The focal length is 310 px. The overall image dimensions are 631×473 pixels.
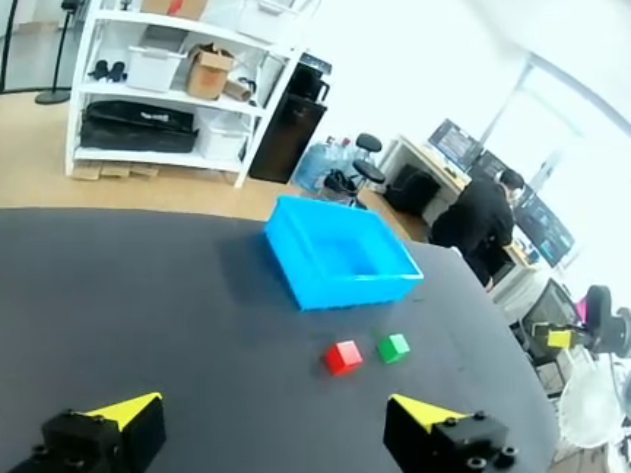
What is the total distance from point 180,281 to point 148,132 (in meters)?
1.536

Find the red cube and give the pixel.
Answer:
(343, 356)

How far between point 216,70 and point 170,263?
1.375m

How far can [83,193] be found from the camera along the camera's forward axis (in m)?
1.297

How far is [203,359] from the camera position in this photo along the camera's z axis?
0.274m

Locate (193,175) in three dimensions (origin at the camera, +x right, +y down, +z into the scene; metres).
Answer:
(-0.772, -0.414, 1.861)

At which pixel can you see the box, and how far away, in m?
(355, 285), 0.404 m

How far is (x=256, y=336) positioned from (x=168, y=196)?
151.7 cm

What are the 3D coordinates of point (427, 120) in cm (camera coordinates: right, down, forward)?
(111.9, -117.2, 276.6)

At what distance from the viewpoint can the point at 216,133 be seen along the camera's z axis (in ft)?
5.541

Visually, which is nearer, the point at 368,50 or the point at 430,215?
the point at 368,50

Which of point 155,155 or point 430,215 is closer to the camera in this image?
point 155,155

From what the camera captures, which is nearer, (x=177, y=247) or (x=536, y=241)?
(x=177, y=247)

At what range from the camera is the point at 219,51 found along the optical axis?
1.342 m

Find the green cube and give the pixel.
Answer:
[392, 348]

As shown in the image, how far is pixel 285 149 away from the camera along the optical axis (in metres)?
2.127

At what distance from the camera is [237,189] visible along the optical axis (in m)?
1.972

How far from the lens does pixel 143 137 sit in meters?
1.494

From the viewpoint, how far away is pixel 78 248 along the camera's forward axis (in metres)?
0.284

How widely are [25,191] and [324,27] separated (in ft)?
6.973
